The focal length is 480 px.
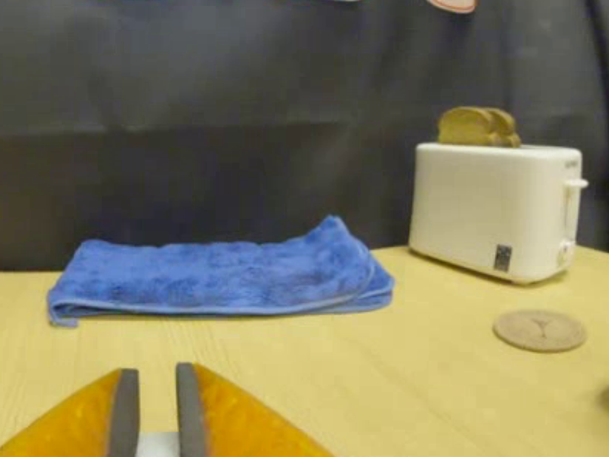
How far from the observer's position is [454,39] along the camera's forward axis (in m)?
0.695

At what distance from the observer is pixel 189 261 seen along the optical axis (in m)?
0.540

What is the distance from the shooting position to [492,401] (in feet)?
1.036

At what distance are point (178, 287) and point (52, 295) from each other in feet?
0.425

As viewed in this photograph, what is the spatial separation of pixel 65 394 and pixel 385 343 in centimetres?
27.3

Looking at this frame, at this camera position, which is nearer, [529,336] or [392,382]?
[392,382]

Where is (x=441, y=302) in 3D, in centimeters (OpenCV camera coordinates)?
(16.1, 9.6, 52.4)

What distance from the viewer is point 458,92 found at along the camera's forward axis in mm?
718

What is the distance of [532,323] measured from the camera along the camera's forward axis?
443 millimetres

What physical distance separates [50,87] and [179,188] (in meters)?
0.214

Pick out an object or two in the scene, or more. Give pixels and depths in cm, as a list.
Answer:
- toaster (497,209): 55.9 cm

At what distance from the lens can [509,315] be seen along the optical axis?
469 mm

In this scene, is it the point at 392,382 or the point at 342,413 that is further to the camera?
the point at 392,382

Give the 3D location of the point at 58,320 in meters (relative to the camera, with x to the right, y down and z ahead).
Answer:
(-0.229, 0.108, 0.403)

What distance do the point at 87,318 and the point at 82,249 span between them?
5.84 inches

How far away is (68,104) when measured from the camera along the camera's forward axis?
48.2 cm

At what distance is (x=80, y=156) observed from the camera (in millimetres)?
507

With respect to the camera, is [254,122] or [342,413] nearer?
[342,413]
